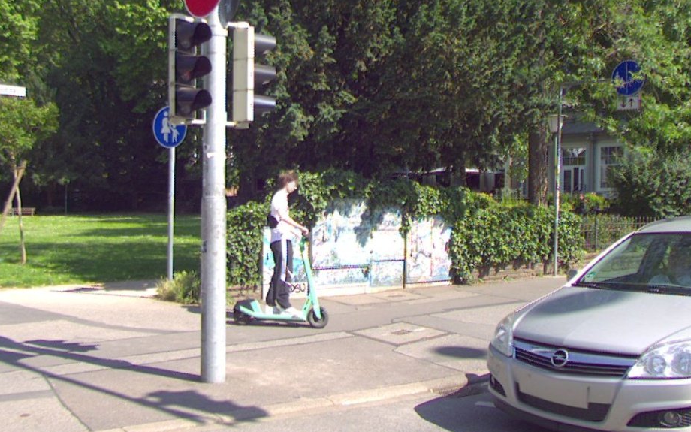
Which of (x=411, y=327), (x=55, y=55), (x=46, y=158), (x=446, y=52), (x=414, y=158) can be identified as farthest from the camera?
(x=55, y=55)

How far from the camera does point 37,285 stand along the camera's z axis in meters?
12.7

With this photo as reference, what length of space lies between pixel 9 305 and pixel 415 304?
5.86 meters

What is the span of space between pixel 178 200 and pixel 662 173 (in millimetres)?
58063

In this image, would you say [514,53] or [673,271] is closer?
[673,271]

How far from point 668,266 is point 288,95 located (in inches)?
245

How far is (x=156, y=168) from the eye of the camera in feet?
218

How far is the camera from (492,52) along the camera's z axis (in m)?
11.3

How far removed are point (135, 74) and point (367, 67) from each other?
2034 inches

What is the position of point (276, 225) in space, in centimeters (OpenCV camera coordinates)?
(-87, 11, 931)

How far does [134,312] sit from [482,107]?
6.43 metres

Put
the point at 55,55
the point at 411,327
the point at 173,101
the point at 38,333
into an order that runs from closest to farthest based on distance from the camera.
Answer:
the point at 173,101 → the point at 38,333 → the point at 411,327 → the point at 55,55

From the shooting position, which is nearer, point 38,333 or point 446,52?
point 38,333

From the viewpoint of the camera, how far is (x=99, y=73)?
74.6 metres

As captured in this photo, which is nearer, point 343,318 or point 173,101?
point 173,101

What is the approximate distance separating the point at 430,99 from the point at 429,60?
670 millimetres

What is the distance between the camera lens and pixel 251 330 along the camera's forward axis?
28.4ft

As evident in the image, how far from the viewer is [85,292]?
11.9m

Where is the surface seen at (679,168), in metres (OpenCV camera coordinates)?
(7.65, -1.05, 18.00)

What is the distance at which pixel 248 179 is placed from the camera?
219ft

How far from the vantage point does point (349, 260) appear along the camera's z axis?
11805 mm

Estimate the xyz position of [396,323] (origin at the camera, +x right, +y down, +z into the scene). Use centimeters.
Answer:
(62, 128, 938)

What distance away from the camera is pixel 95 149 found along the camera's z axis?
63042 mm
